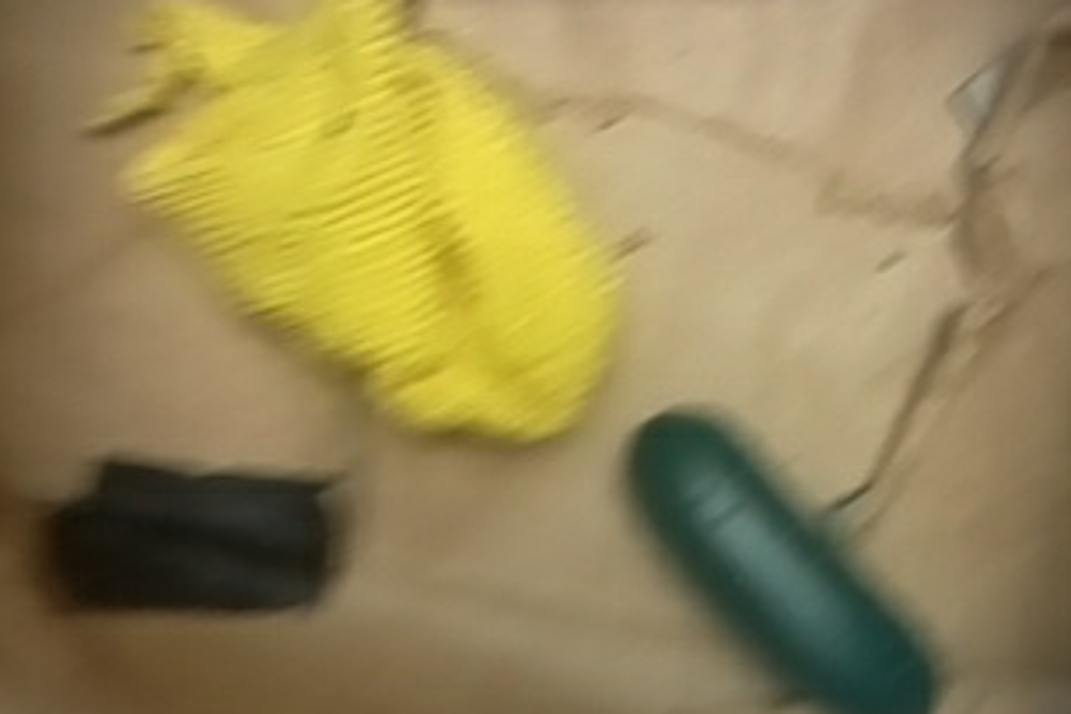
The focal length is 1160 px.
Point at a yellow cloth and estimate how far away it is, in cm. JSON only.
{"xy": [372, 201], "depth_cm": 16.7}
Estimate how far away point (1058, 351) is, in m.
0.213
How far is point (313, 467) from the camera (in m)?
0.211
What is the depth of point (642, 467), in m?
0.204
